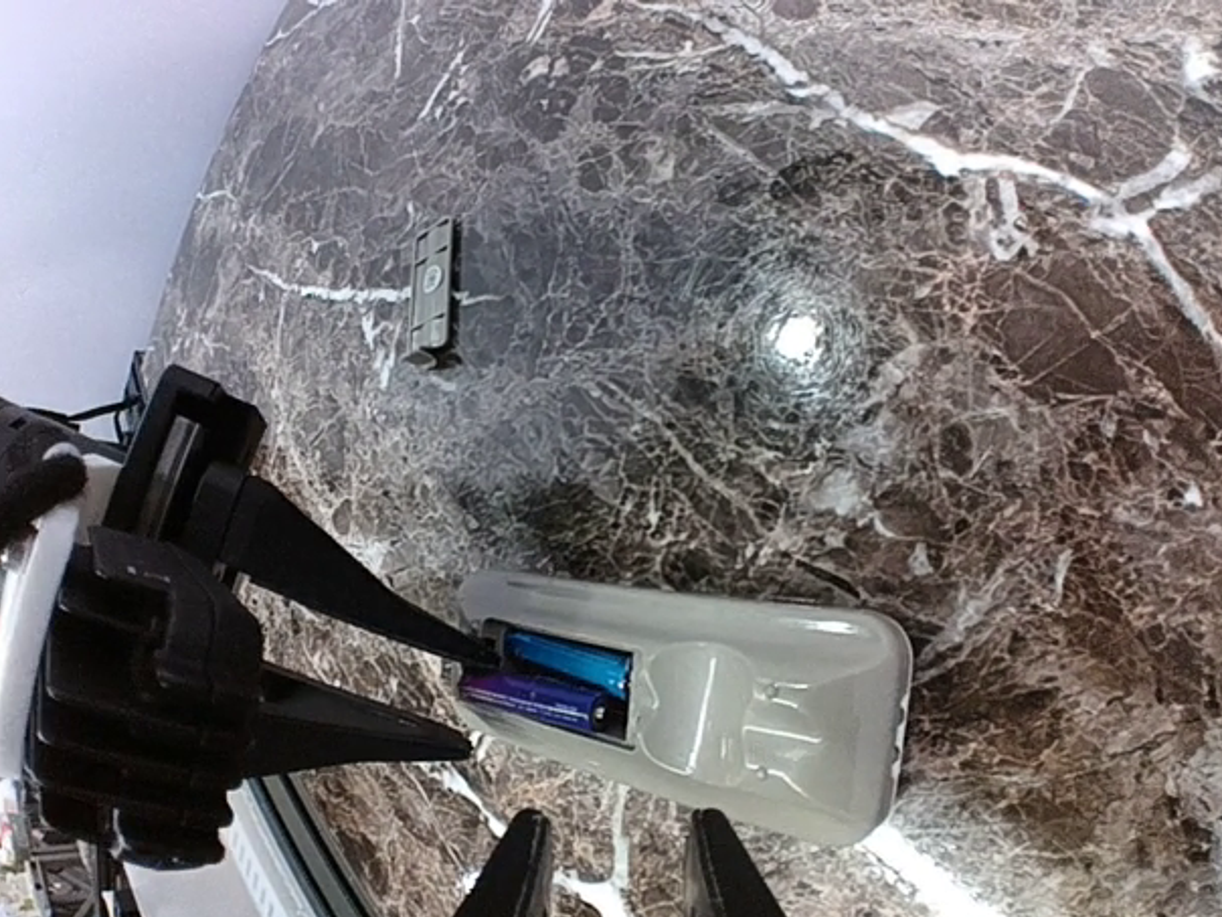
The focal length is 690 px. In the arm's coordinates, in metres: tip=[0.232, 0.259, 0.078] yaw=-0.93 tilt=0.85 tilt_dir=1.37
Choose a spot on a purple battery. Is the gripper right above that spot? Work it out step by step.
Purple battery: at (545, 699)
Going straight down, the gripper lands at: (762, 770)
Offset right in the image ≈ -0.057 m
Offset up in the image ≈ 0.010 m
Image right, in the arm's axes = (cos(yaw), sin(yaw)) = (cos(-0.93), sin(-0.93)) = (0.598, -0.802)
Image up, in the arm's axes = (-sin(yaw), cos(yaw)) = (0.802, 0.598)
Move = offset right · image right + offset up · image up = -0.057 · (0.598, -0.802) + 0.010 · (0.802, 0.598) = (-0.026, 0.052) m
Target = tip + move = (0.232, 0.259) + (-0.026, 0.052) = (0.206, 0.311) m
Distance to move = √((-0.026)² + 0.052²) = 0.058 m
Lined up (within 0.02 m)? 0.058 ≥ 0.02, so no
